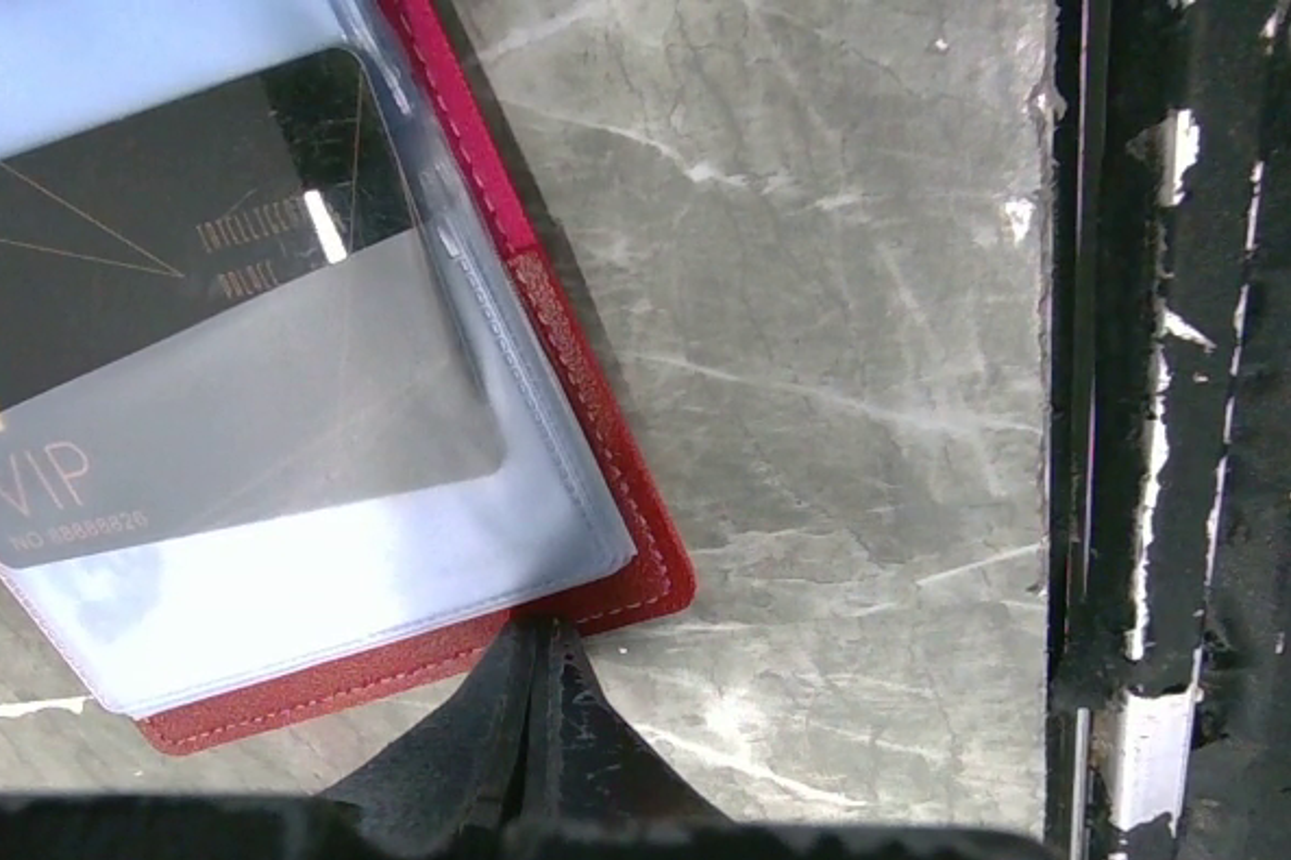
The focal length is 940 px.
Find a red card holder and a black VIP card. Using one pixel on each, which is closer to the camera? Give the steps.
Red card holder: pixel (645, 588), depth ≈ 14.3 cm
Black VIP card: pixel (140, 316), depth ≈ 12.1 cm
Depths: 12.1 < 14.3
Closer to the camera: black VIP card
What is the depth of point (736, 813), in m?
0.168
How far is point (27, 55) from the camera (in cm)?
10.8
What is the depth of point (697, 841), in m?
0.033
